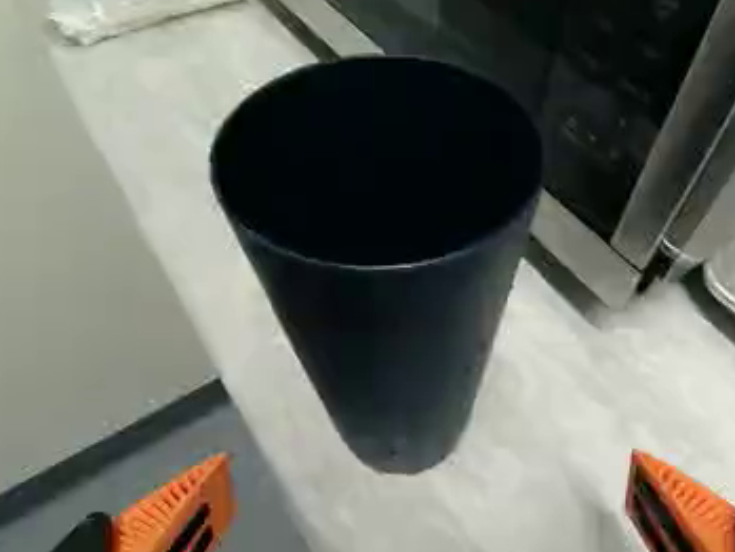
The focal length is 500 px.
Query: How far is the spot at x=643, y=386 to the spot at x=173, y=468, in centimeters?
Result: approx. 99 centimeters
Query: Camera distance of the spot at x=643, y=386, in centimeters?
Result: approx. 26 centimeters
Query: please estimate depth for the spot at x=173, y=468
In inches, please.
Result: approx. 40 inches
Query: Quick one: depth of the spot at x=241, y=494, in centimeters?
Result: approx. 95 centimeters
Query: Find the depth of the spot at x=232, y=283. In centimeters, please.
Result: approx. 33 centimeters
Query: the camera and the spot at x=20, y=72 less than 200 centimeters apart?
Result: yes
